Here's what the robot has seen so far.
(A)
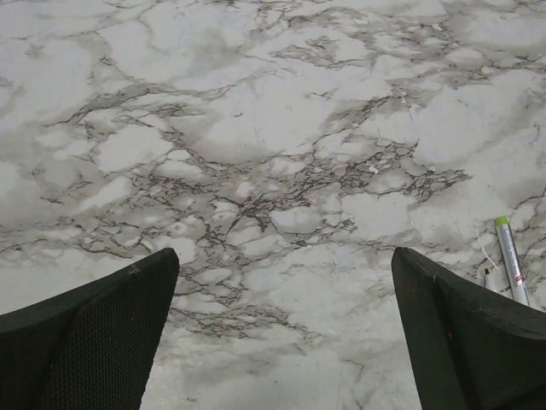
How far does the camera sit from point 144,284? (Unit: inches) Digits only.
4.7
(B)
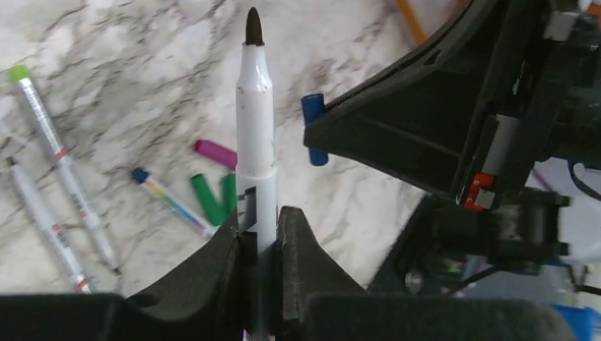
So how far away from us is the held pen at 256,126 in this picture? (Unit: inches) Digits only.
3.6
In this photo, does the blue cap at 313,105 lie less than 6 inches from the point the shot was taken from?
No.
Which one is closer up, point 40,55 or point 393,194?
point 40,55
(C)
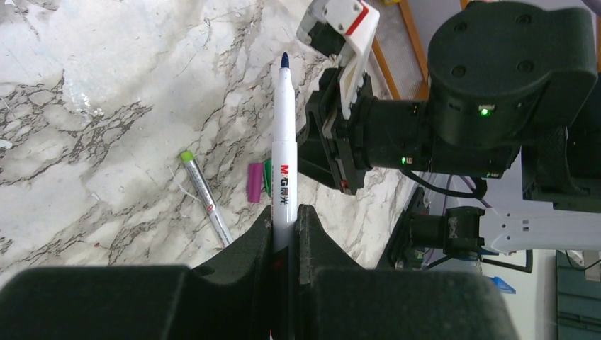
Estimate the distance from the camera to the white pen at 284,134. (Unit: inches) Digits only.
4.7
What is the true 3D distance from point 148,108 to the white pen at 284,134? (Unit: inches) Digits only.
6.7
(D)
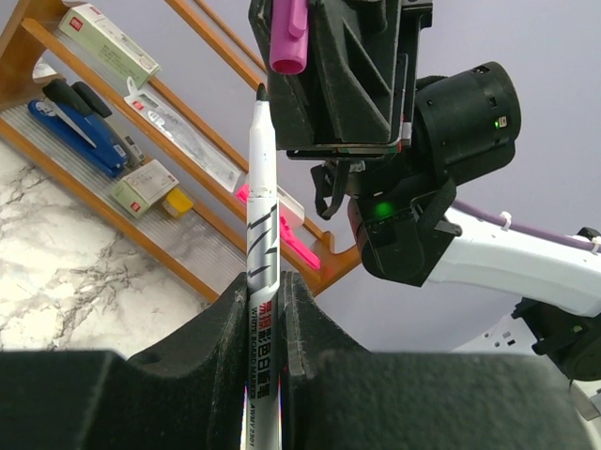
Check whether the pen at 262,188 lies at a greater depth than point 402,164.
No.
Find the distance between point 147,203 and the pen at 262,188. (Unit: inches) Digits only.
19.4
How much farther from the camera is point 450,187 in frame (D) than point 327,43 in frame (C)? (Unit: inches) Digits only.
4.1
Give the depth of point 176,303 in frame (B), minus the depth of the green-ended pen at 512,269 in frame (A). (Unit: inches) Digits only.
-8.2
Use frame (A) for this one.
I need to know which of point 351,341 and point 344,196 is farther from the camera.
point 344,196
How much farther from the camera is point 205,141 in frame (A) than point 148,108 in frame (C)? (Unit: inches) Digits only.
3.0
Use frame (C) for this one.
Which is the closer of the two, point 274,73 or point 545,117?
point 545,117
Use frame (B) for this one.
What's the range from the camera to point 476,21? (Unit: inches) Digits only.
6.5
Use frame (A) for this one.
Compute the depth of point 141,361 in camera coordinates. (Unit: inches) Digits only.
4.6
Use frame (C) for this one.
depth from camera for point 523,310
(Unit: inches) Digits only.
86.2
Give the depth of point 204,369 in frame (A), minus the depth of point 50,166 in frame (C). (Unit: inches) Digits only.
2.1
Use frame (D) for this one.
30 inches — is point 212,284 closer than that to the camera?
Yes.
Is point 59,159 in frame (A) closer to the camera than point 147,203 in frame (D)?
Yes.
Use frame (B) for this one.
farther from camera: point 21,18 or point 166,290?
point 21,18
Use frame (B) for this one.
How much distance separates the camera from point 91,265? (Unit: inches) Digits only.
10.4
